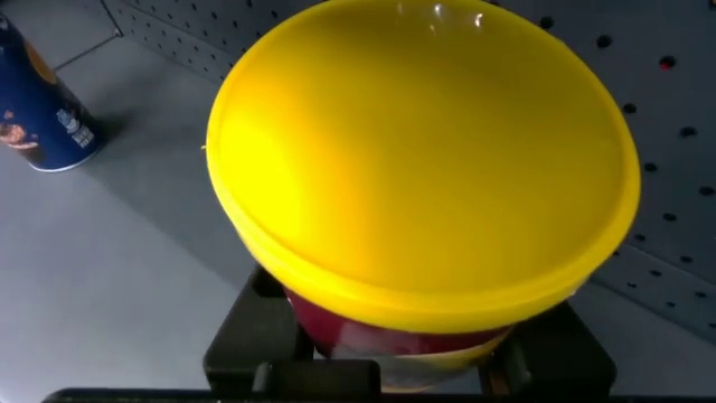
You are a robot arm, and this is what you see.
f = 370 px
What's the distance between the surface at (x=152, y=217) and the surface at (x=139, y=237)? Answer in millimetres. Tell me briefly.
approx 20 mm
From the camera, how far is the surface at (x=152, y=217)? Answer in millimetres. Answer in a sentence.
Its depth is about 308 mm.
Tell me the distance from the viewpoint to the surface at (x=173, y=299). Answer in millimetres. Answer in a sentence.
It's 267 mm away.
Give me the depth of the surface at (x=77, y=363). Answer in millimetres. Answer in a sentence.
Its depth is about 244 mm.
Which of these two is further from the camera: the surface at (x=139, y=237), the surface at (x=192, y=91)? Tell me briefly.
Looks like the surface at (x=192, y=91).
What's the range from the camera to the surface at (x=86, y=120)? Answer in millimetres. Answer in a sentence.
The surface at (x=86, y=120) sits about 331 mm away.
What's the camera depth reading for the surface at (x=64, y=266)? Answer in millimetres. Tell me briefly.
Maybe 284 mm.
